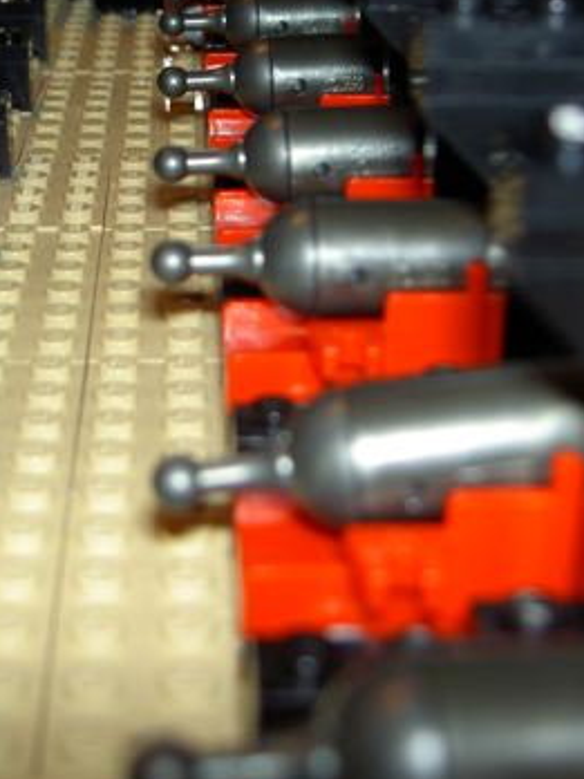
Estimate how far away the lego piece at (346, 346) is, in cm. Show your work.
Opposite edges: (223, 356), (505, 314)
Real size ≈ 2.9 cm
Size in pixels = √((505 - 223)² + (356 - 314)²) = 285 px
Focal length ≈ 1610 px
Distance = focal length × real size / size in pixels = 1610 × 2.9 / 285 = 16.4 cm
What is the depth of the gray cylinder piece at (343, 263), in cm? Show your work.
Opposite edges: (149, 257), (496, 257)
Real size ≈ 3.5 cm
Size in pixels = 496 - 149 = 347 px
Distance = focal length × real size / size in pixels = 1610 × 3.5 / 347 = 16.2 cm
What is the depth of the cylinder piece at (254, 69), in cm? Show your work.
Opposite edges: (160, 93), (374, 57)
Real size ≈ 3.2 cm
Size in pixels = √((374 - 160)² + (93 - 57)²) = 217 px
Distance = focal length × real size / size in pixels = 1610 × 3.2 / 217 = 23.7 cm
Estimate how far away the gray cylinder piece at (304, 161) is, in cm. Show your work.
Opposite edges: (155, 173), (421, 133)
Real size ≈ 3.3 cm
Size in pixels = √((421 - 155)² + (173 - 133)²) = 269 px
Distance = focal length × real size / size in pixels = 1610 × 3.3 / 269 = 19.8 cm
